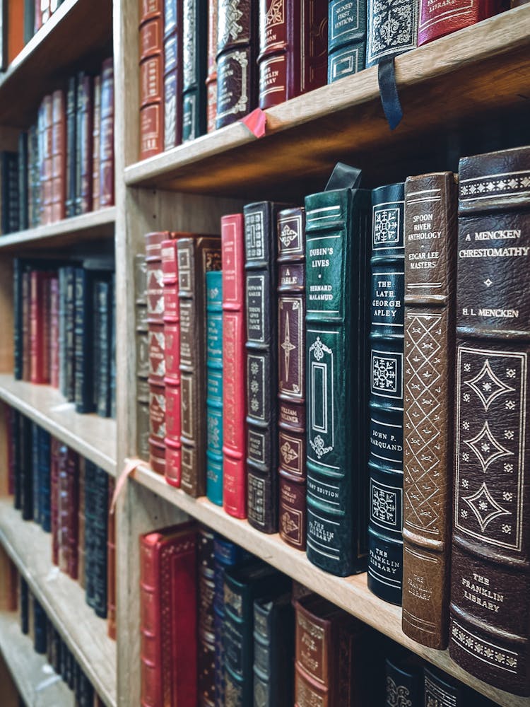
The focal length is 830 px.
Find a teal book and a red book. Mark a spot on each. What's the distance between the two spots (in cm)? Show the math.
Teal book: at (336, 377), depth ≈ 49.8 cm
Red book: at (234, 366), depth ≈ 59.5 cm
Gap across the image ≈ 6.5 cm
Depth gap = 59.5 - 49.8 = 9.7 cm
Straight-line distance = sqrt(gap across the image^2 + depth gap^2) = sqrt(6.5^2 + 9.7^2) = 11.7 cm
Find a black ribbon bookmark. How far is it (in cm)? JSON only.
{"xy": [389, 92], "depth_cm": 44.2}
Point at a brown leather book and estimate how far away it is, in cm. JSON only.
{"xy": [427, 401], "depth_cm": 43.7}
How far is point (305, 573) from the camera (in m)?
0.524
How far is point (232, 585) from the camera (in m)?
0.637
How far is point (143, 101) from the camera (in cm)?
70.5
